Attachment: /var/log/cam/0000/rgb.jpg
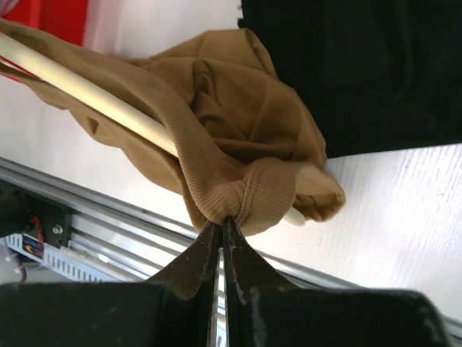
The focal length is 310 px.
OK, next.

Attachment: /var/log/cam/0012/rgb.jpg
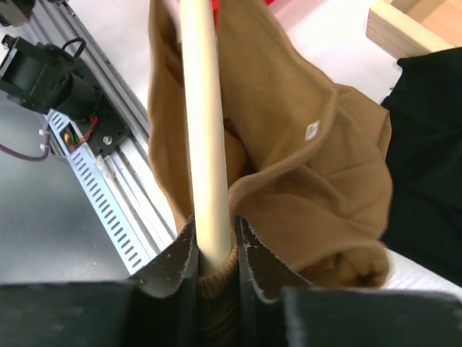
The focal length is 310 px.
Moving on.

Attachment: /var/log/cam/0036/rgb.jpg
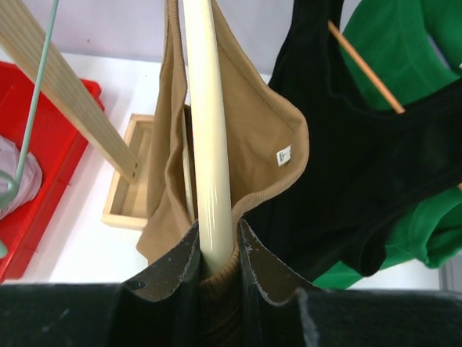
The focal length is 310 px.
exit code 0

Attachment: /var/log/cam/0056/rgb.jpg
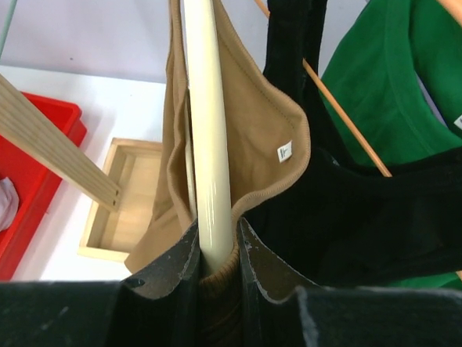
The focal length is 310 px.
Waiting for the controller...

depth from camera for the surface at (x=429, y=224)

0.184 m

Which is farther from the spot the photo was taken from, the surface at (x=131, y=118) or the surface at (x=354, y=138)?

the surface at (x=131, y=118)

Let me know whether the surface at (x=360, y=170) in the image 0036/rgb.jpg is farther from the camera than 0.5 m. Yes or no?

no

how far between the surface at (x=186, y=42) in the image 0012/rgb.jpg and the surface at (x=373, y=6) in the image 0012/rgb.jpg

0.311 m

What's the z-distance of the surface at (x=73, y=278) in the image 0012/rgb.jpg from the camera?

0.457 m

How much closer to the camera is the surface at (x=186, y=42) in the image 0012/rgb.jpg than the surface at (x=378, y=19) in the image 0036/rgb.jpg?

0.209 m

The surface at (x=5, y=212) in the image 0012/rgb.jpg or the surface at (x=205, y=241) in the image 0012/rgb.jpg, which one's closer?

the surface at (x=205, y=241) in the image 0012/rgb.jpg

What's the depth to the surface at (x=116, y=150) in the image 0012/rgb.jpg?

0.477 m

